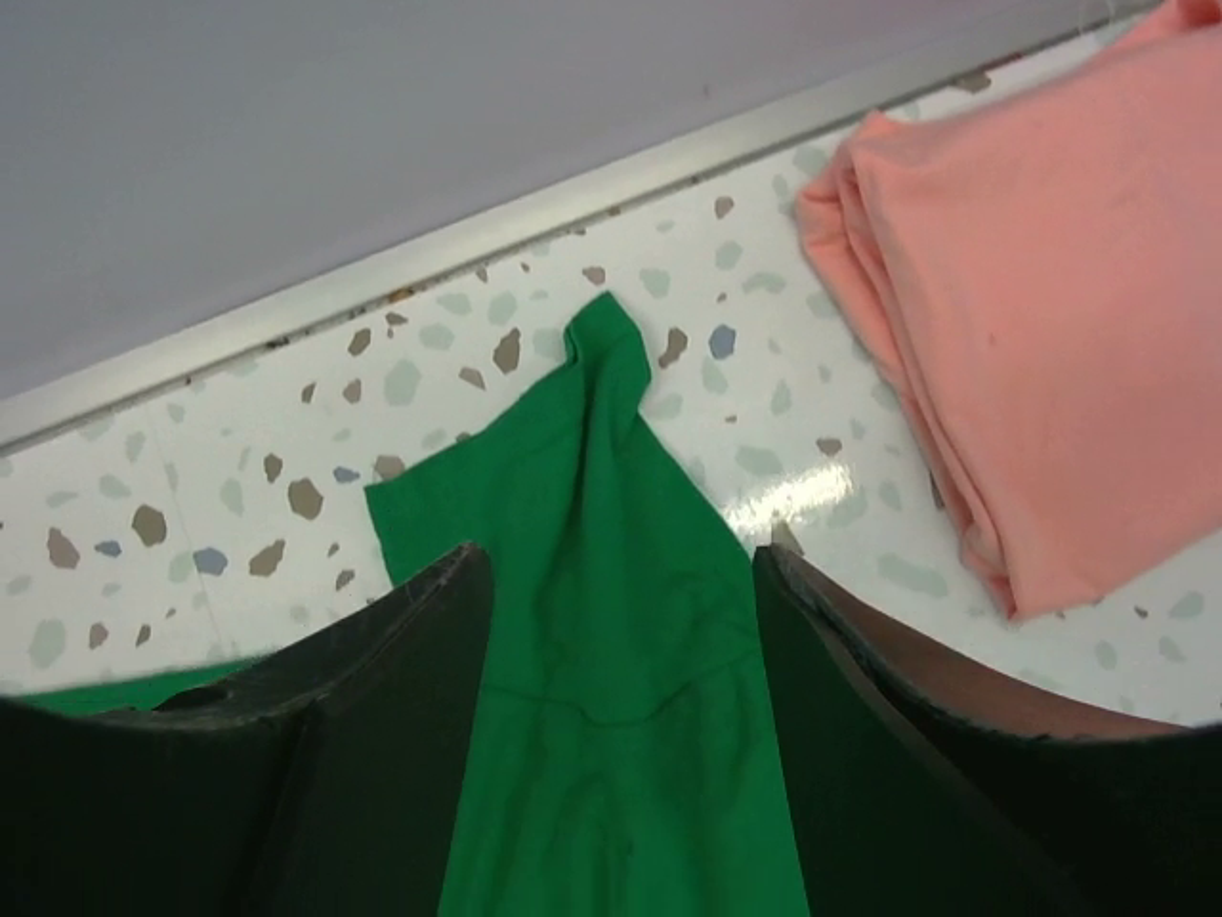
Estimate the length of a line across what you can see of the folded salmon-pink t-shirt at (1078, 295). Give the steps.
True span ≈ 19.3 cm
Edge pixels: (1003, 102), (1177, 549)
Span in pixels = √((1177 − 1003)² + (549 − 102)²) = 480 px
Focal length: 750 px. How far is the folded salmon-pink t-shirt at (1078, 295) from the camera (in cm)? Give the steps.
Depth = focal length × true span / span in pixels = 750 × 19.3 / 480 = 30.2 cm
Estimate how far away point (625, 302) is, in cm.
34.0
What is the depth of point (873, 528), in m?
0.325
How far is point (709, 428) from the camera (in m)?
0.332
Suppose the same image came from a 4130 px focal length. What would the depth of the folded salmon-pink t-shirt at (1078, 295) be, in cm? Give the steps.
Depth = focal length × true span / span in pixels = 4130 × 19.3 / 480 = 166.1 cm
